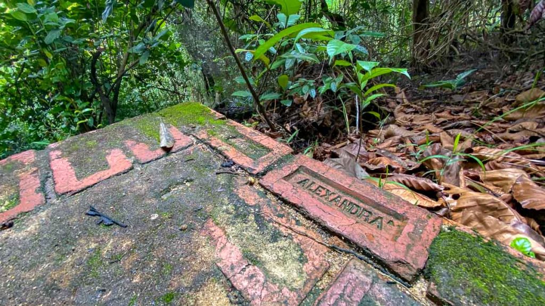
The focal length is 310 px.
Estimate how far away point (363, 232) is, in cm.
34.5
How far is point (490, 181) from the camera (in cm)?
45.0
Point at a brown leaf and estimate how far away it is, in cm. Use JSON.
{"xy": [478, 204], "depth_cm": 39.0}
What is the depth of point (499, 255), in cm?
30.9
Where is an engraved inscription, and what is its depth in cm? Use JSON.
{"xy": [350, 204], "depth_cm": 38.4}
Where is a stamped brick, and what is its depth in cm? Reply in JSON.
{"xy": [358, 212], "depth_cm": 37.2}
